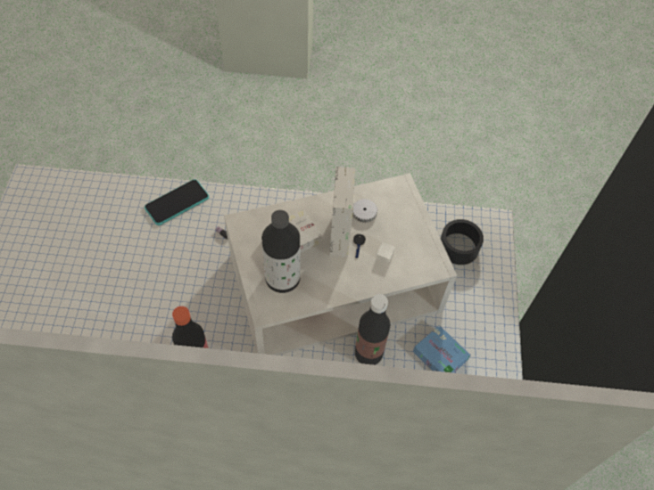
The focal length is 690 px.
Estimate the distance between the camera and the gear at pixel (364, 210). Use m. No need to be exact. -> 1.4 m.
Please report the distance between the lens and the box at pixel (342, 211). Use m. No need to be exact. -> 1.2 m.
Between the surface at (517, 175) and the surface at (361, 219), which is at greater depth? -> The surface at (517, 175).
Guess how far the block at pixel (384, 252) is from the lens. Use m. No need to be exact. -> 1.4 m.
i need the depth for the surface at (460, 357)
Use m. No need to be exact. -> 1.4 m.
